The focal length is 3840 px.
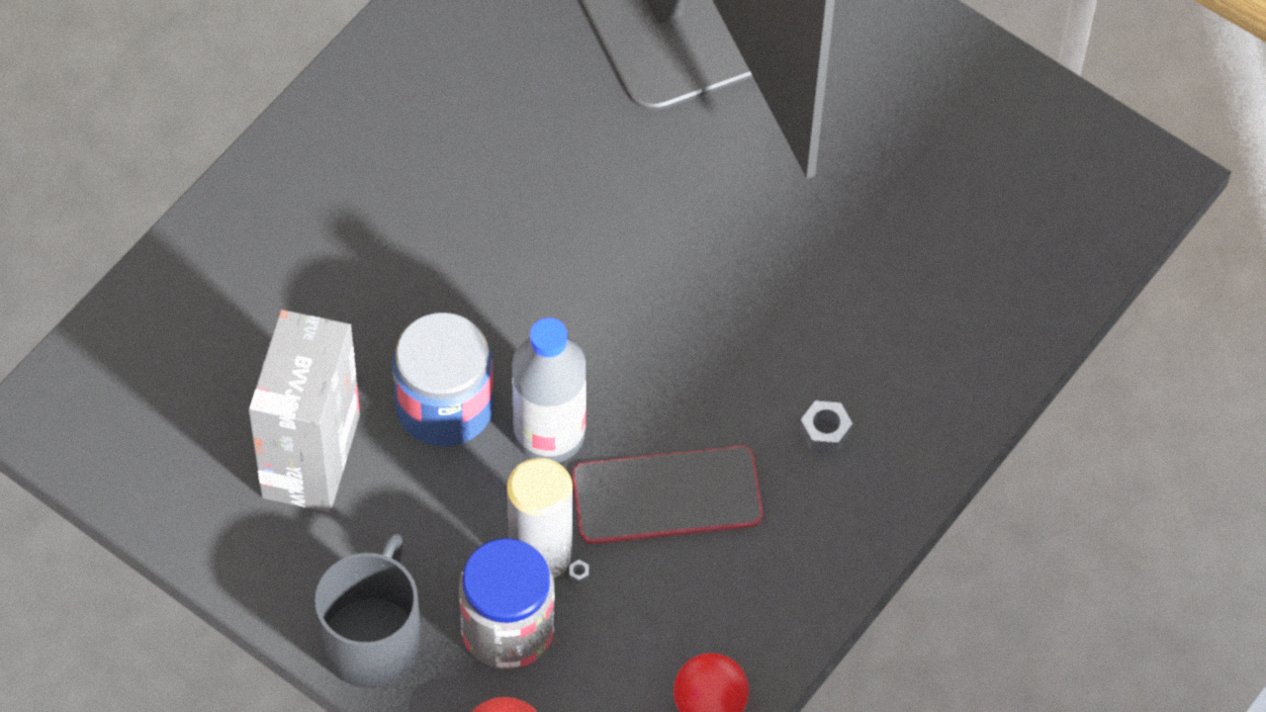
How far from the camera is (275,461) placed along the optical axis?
10.612 feet

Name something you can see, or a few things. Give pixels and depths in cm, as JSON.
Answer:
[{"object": "nut", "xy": [579, 566], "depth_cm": 327.4}, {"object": "jar", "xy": [506, 603], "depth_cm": 314.6}]

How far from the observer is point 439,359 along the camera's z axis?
10.695ft

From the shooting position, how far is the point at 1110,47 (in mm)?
4573

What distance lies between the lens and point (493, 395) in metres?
3.324

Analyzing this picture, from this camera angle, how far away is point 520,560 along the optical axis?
316.5cm

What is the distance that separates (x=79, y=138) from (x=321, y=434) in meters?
1.407

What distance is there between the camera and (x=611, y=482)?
3309mm

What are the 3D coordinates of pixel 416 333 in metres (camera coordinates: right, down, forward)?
(-0.184, -0.019, 3.271)

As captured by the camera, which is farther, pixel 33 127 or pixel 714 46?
pixel 33 127

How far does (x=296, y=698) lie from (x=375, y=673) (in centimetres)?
97.4

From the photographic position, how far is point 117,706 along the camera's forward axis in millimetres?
4145

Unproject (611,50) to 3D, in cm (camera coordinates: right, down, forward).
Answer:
(-1.9, -27.9, 351.8)

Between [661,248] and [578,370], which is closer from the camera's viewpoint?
[578,370]

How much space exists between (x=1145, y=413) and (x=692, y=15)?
1.028m

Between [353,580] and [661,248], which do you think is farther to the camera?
[661,248]

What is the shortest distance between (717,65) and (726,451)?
39.5 cm

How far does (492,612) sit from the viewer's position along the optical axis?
10.310ft
